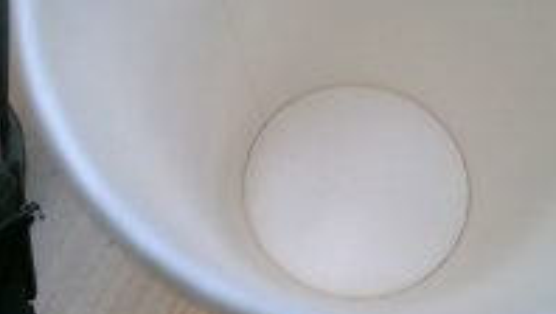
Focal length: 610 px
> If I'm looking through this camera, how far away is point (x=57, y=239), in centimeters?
Around 23.7 centimeters
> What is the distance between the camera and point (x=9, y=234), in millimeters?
Around 79 millimeters
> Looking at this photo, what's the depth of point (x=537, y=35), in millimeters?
Around 94 millimeters
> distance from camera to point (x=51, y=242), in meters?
Around 0.236 meters
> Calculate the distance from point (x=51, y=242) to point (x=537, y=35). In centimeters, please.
Around 19.8 centimeters
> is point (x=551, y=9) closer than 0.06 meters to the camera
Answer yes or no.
No
